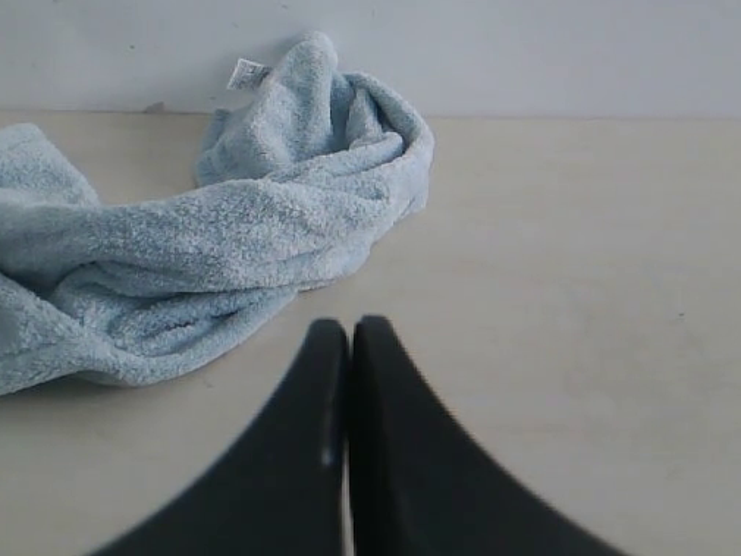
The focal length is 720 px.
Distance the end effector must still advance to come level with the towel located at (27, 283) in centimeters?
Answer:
24.0 centimetres
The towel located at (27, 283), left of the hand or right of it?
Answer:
left
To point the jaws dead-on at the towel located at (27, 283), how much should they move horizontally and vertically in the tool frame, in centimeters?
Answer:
left 17.0 centimetres, down 11.5 centimetres
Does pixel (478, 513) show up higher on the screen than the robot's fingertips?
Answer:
no
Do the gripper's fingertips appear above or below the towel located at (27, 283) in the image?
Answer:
below
